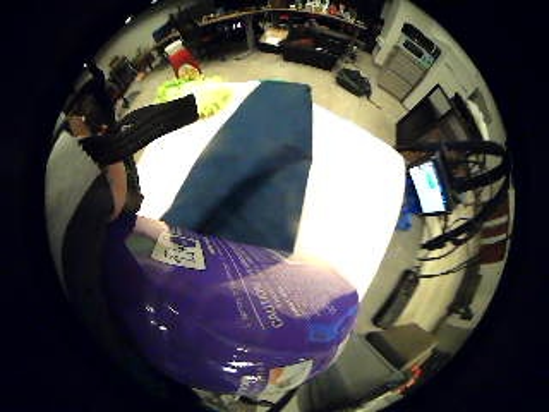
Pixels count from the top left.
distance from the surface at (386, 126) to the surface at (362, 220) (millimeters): 1268
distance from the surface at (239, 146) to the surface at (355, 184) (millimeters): 206
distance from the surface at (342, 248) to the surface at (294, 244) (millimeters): 85
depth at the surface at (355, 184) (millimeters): 214
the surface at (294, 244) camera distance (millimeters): 196
